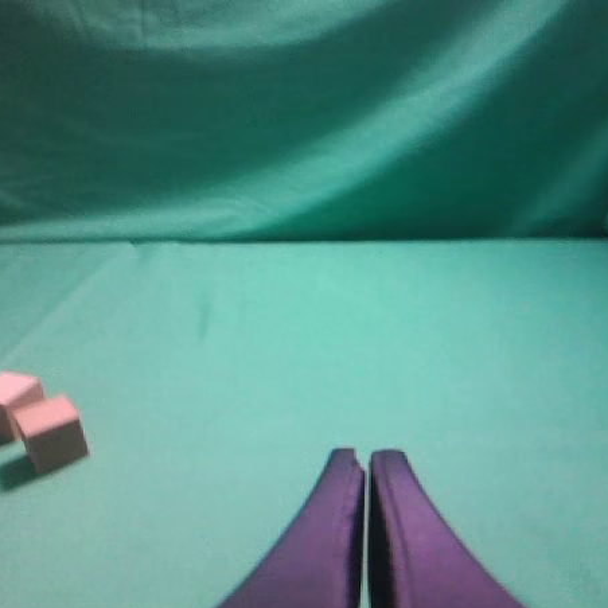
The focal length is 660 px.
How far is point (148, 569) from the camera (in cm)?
31.5
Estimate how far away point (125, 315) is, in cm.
56.6
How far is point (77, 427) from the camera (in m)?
0.38
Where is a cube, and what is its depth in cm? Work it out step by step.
Location: (49, 424)
Opposite edges: (40, 403), (65, 464)
Apparent size = √((65 − 40)² + (464 − 403)²) = 66 px
Real size ≈ 3.9 cm
Distance = focal length × real size / apparent size = 660 × 3.9 / 66 = 39.0 cm
